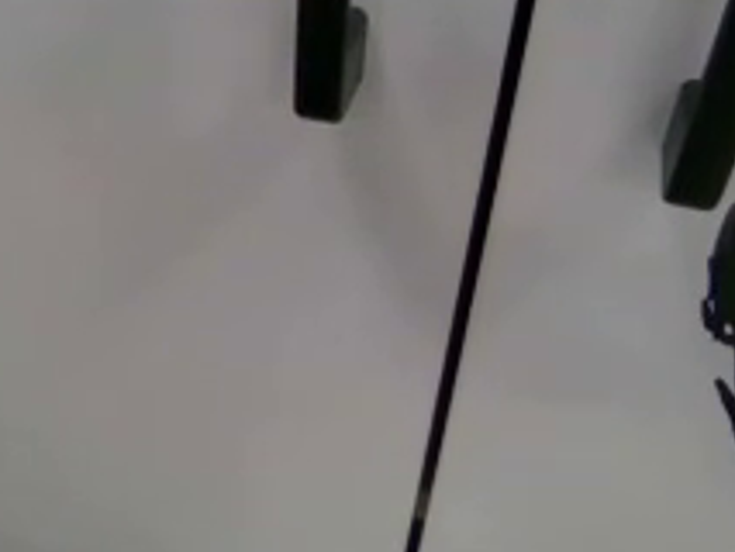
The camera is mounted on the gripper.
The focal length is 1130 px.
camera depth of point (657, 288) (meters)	0.296
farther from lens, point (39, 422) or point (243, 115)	point (39, 422)
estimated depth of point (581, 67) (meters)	0.259
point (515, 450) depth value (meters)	0.349
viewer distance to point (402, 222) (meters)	0.297
